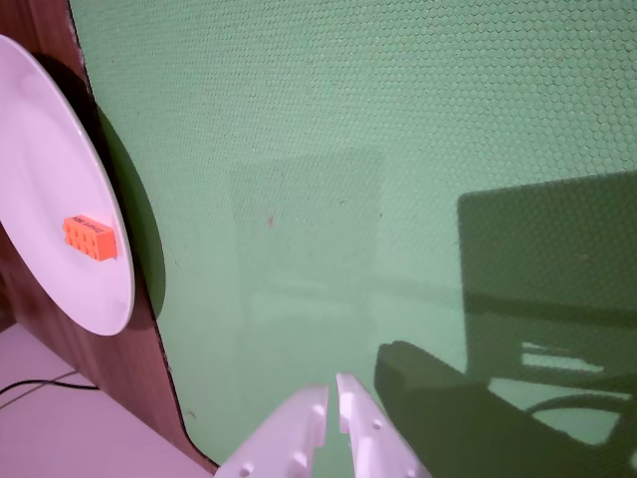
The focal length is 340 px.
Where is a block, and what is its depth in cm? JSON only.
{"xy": [90, 236], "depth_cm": 21.1}
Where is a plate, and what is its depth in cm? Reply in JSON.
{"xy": [50, 149], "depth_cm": 22.8}
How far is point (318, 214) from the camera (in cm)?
12.5
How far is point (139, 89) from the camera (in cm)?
15.9
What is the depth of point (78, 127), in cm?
16.5
